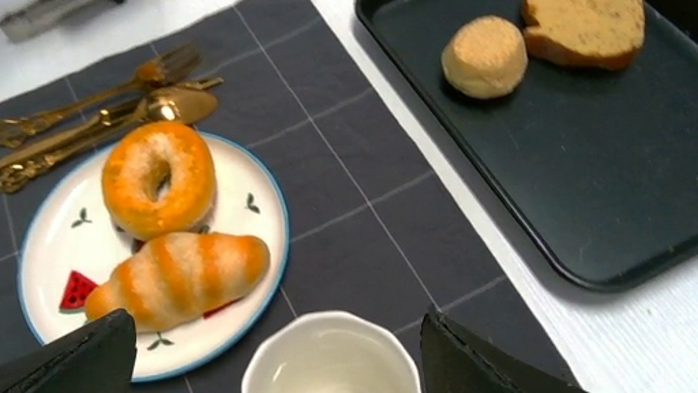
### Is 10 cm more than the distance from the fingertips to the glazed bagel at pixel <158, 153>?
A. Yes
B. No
B

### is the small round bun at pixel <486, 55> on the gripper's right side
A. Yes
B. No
A

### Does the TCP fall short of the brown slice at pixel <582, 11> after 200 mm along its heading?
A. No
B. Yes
B

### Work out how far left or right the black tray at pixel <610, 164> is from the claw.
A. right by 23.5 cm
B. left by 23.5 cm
A

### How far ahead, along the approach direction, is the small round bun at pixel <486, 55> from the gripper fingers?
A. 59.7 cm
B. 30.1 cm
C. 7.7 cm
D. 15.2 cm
B

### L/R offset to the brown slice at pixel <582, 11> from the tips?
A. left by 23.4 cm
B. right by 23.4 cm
B

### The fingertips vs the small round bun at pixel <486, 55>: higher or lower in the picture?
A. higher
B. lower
B

